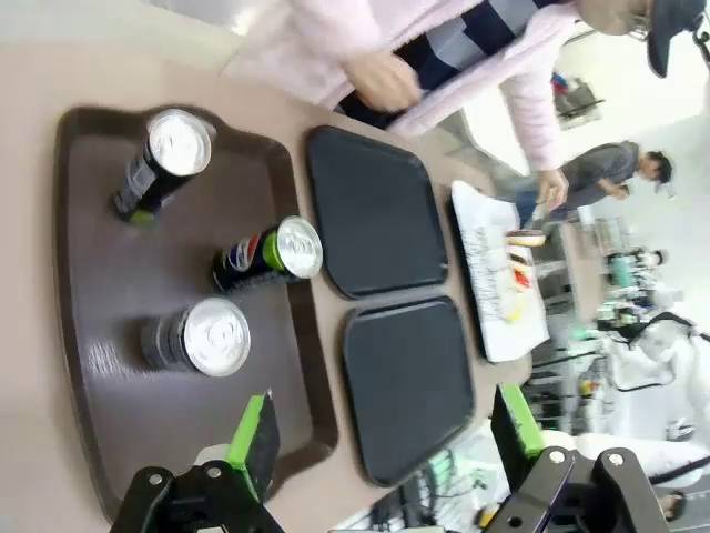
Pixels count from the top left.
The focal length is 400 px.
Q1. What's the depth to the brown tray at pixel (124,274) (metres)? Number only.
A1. 0.330

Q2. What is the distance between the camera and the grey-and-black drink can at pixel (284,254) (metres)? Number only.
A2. 0.329

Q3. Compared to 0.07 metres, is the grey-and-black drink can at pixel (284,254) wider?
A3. No

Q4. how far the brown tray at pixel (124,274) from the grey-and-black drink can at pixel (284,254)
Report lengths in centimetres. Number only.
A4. 15.5

